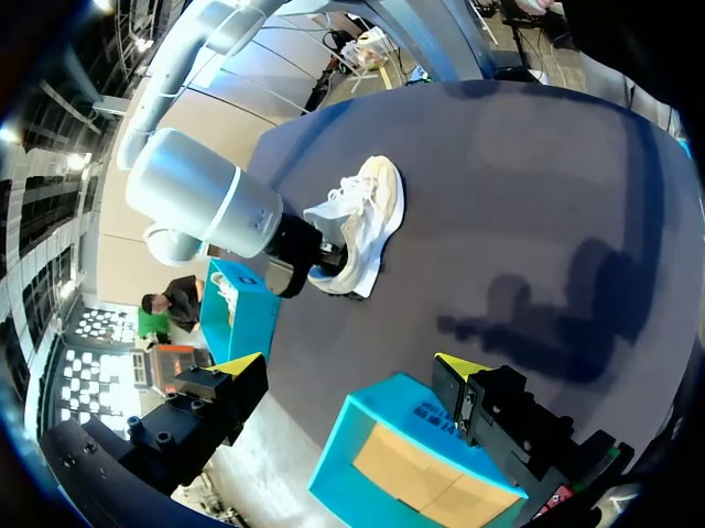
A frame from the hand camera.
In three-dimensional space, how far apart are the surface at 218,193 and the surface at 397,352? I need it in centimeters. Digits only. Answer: 37.4
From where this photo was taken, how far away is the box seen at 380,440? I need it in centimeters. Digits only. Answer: 37.8
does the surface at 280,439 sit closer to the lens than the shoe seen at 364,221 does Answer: no
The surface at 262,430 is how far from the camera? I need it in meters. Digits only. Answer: 2.140
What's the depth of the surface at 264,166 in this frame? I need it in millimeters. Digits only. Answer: 888
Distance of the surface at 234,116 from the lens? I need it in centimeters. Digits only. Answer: 166.3
